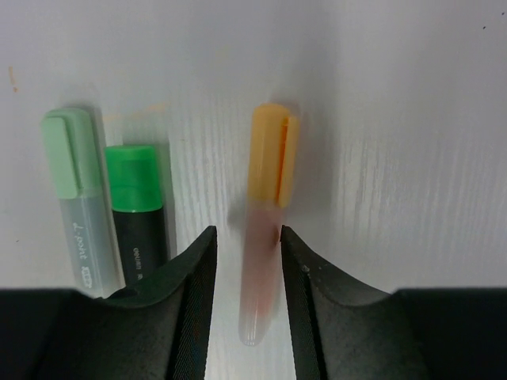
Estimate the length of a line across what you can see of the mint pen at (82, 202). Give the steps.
Real span: about 2.3 cm
Opposite edges: (60, 206), (103, 199)
Apparent span = sqrt((103 - 60)^2 + (206 - 199)^2) = 44 px
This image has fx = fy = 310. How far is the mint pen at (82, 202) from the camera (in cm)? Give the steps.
Distance from the camera = focal length * real span / apparent span = 310 * 2.3 / 44 = 16.2 cm
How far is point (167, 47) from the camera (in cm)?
14.9
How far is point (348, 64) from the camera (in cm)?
13.7
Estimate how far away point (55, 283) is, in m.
0.194
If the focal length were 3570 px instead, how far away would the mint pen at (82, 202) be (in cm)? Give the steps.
Distance from the camera = focal length * real span / apparent span = 3570 * 2.3 / 44 = 186.6 cm
